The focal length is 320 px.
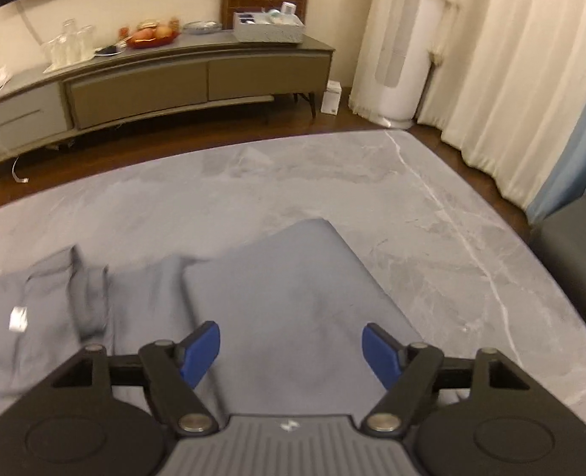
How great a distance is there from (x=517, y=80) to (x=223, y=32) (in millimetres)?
1395

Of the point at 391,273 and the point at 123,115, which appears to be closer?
the point at 391,273

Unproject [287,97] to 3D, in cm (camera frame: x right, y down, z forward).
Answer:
(-2.8, -77.7, 164.9)

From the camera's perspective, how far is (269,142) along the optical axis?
20.01 inches

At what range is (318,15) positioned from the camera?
144.9cm

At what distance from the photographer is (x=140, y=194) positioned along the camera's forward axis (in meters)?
0.391

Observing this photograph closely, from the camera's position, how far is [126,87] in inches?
41.37

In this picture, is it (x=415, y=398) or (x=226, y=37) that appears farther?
(x=226, y=37)

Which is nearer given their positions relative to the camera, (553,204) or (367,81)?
(553,204)

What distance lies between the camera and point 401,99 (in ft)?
5.099

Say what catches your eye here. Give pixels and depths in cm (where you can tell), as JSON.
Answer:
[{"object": "grey marble-patterned table", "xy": [438, 205], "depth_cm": 44.8}, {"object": "red bowl", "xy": [153, 37], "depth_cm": 107.1}, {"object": "grey garment", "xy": [280, 290]}, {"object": "grey tray", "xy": [267, 26], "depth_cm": 110.0}, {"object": "sideboard", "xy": [140, 90], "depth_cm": 108.9}]

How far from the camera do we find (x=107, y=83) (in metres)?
0.998

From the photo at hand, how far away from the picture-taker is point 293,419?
58mm

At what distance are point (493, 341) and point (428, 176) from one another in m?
0.302

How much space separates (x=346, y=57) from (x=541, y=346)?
1.869 m

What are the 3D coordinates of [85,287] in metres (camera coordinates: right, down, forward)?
(-0.202, 0.045, 0.262)

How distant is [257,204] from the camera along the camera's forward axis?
1.306 feet

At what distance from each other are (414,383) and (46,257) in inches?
15.76
